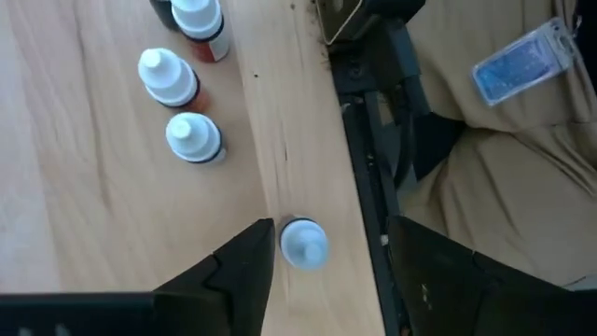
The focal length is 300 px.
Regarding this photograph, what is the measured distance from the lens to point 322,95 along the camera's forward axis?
15.1 cm

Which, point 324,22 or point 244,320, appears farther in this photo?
point 324,22

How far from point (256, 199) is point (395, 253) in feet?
0.231

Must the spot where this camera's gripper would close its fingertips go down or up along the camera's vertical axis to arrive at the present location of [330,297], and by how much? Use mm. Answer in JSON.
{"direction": "down", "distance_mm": 42}

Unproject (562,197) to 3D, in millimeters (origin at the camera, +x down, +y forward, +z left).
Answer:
(34, 382, -334)

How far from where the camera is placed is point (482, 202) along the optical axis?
0.390 meters

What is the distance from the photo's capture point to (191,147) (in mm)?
100

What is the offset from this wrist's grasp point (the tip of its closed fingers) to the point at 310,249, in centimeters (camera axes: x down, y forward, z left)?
(0.8, -0.5, 0.7)

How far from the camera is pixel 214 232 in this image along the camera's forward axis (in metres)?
0.140

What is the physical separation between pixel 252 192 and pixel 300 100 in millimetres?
51

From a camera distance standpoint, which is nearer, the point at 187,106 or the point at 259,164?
the point at 187,106

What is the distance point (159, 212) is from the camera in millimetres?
137

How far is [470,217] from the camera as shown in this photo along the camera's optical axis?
390 mm

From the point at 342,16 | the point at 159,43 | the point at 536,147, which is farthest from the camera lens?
the point at 536,147

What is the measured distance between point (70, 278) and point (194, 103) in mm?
94

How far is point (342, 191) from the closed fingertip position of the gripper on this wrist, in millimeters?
43

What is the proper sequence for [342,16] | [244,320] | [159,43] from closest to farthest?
[244,320] < [342,16] < [159,43]

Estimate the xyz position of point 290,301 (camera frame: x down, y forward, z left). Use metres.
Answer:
(0.062, 0.144, 0.005)

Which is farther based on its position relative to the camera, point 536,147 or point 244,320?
point 536,147

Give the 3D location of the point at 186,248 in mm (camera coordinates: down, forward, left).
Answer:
(36, 138, 52)

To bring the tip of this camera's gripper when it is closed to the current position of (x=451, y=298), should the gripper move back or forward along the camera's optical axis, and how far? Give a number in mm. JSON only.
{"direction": "back", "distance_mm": 40}

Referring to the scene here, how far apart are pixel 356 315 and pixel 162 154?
0.121m

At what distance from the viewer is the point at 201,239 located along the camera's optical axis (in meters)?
0.139

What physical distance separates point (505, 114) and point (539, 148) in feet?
0.201

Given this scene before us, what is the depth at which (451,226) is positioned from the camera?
388mm

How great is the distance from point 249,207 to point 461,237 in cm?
34.3

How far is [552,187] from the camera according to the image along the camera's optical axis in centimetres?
38.3
